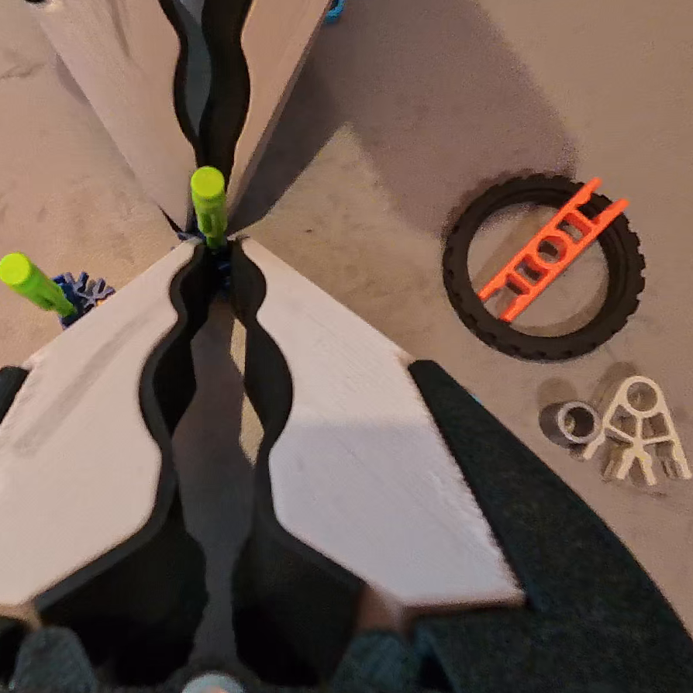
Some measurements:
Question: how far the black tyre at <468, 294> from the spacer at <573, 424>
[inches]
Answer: Around 1.5 in, point to point.

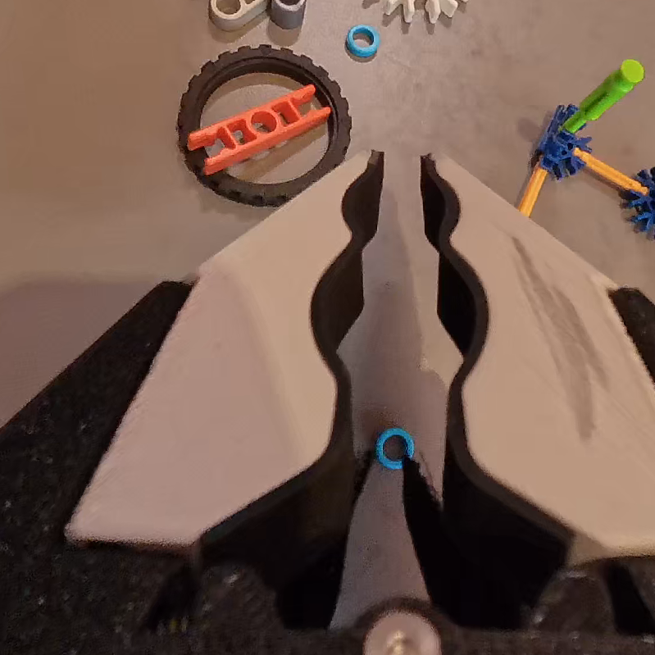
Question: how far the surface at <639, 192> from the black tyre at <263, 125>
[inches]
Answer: Around 4.4 in, point to point.

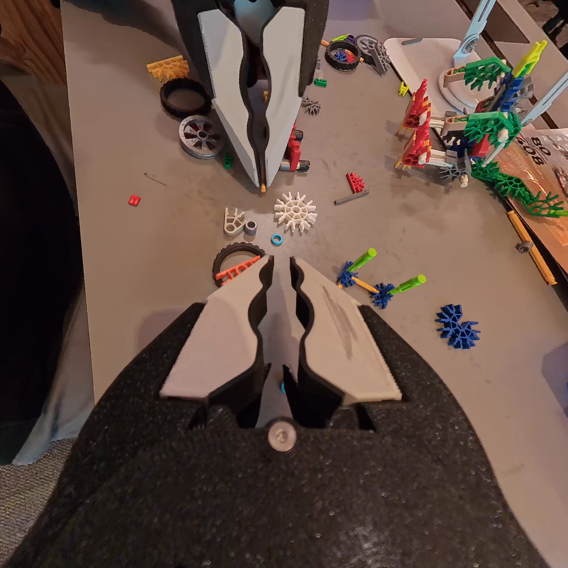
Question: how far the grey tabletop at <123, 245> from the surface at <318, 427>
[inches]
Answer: Around 7.4 in, point to point.

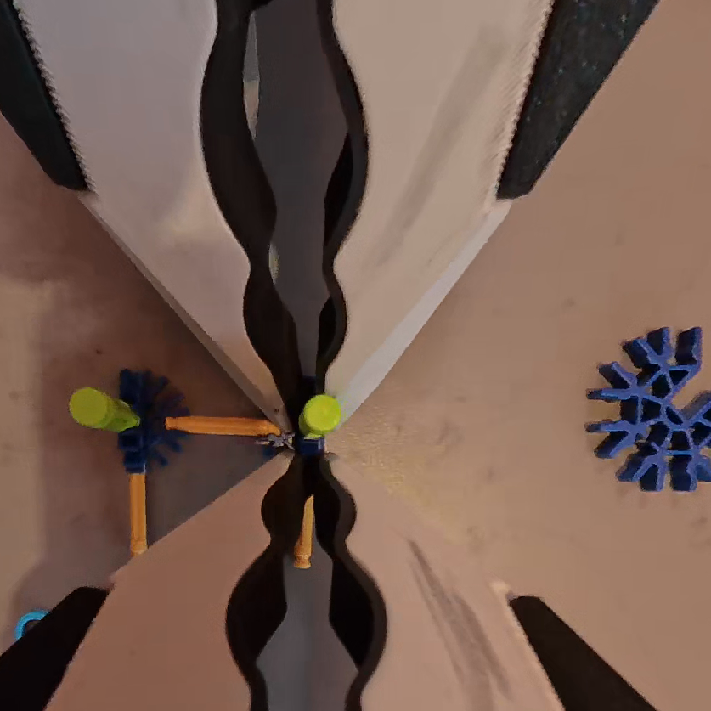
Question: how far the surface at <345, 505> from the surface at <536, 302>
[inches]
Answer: Around 3.2 in, point to point.

